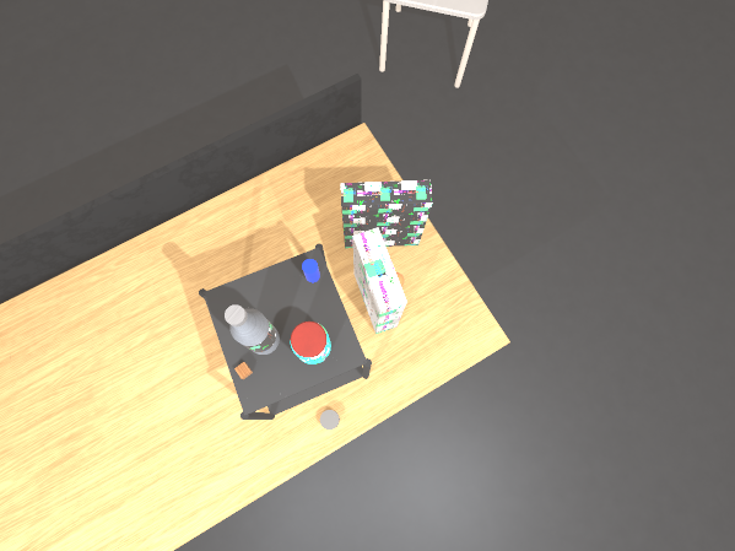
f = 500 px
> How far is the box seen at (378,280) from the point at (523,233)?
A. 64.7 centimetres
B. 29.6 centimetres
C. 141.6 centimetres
C
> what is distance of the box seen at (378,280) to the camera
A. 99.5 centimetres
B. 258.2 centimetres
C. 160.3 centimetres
A
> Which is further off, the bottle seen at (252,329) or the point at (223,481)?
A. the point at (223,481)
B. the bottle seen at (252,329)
A
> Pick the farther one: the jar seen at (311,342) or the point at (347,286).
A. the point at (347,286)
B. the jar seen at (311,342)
A
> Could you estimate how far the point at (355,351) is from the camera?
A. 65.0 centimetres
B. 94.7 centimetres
B
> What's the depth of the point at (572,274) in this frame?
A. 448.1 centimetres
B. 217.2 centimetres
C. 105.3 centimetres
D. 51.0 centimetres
B
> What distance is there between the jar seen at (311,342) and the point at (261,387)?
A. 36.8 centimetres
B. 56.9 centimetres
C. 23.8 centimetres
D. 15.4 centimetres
D
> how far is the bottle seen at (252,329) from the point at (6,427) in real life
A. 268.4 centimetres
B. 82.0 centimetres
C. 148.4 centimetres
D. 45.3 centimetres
B
